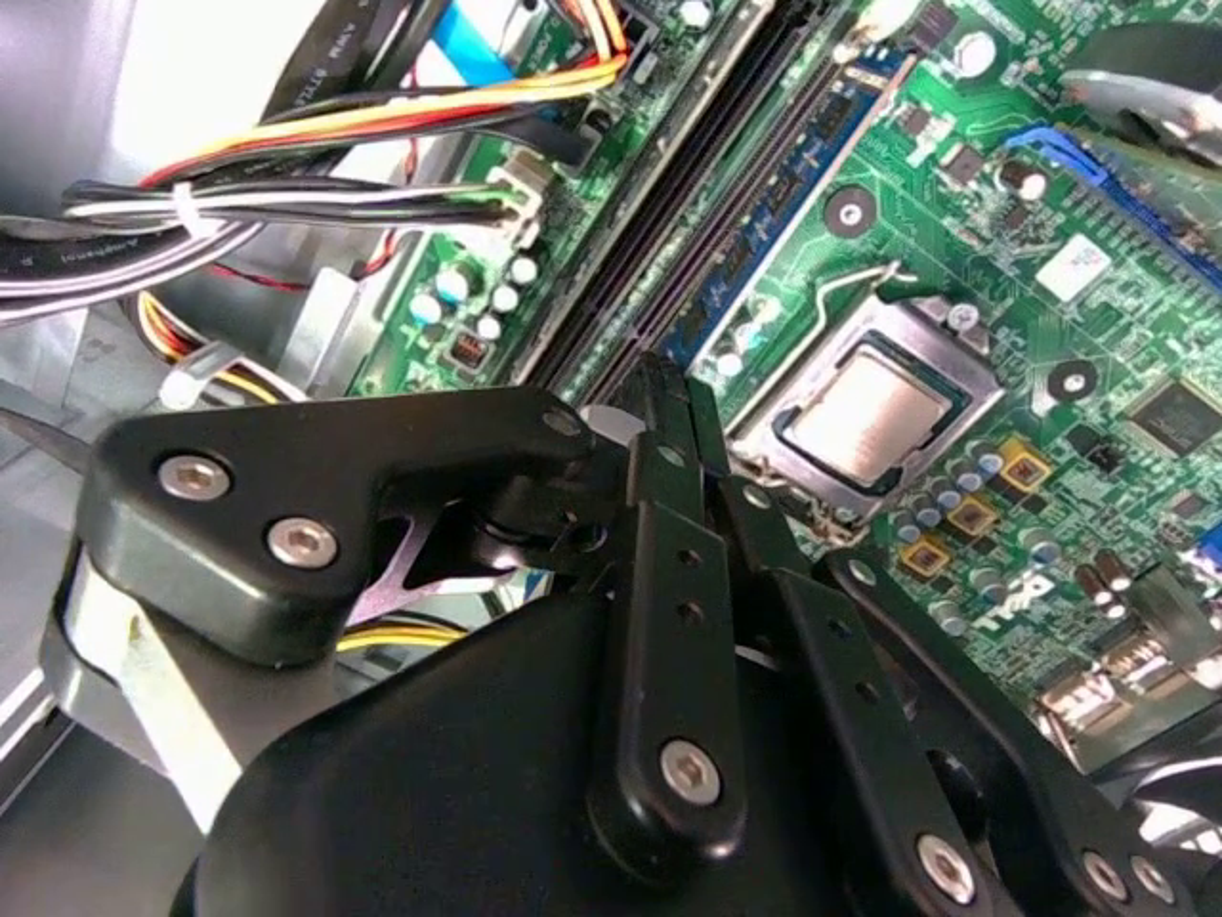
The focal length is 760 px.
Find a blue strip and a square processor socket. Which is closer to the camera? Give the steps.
Blue strip: at (478, 62), depth ≈ 12.9 cm
Square processor socket: at (863, 425), depth ≈ 19.7 cm
Depths: 12.9 < 19.7
Answer: blue strip
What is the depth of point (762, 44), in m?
0.152
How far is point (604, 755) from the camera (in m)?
0.065
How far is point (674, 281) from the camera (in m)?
0.183
